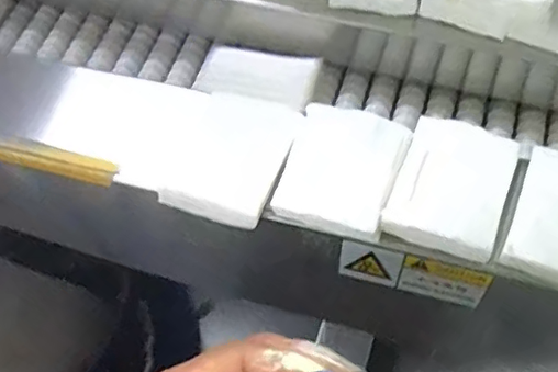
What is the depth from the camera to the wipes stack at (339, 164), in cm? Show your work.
Edges: (363, 111), (322, 232)
Actual size across the view ≈ 8.9 cm
Apparent size = √((363 − 322)² + (232 − 111)²) = 128 px
Focal length ≈ 630 px
Depth = focal length × actual size / apparent size = 630 × 8.9 / 128 = 43.8 cm
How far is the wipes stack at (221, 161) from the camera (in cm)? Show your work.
Edges: (252, 98), (202, 218)
Actual size across the view ≈ 9.2 cm
Apparent size = √((252 − 202)² + (218 − 98)²) = 130 px
Depth = focal length × actual size / apparent size = 630 × 9.2 / 130 = 44.6 cm
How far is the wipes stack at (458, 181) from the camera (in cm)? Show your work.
Edges: (468, 124), (431, 249)
Actual size across the view ≈ 9.0 cm
Apparent size = √((468 − 431)² + (249 − 124)²) = 130 px
Depth = focal length × actual size / apparent size = 630 × 9.0 / 130 = 43.6 cm
